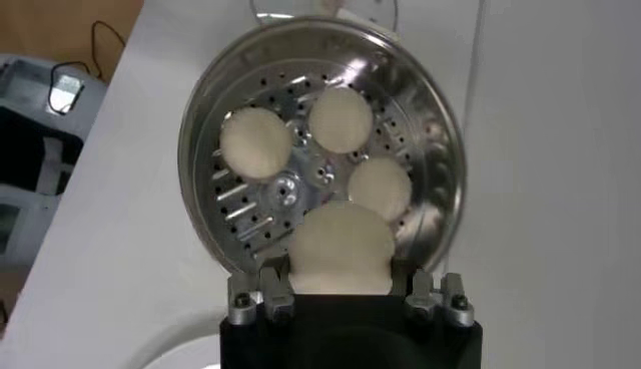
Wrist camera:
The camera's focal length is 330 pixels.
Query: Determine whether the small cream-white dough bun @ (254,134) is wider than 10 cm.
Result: no
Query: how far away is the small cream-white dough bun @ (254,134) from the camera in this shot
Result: 32.6 cm
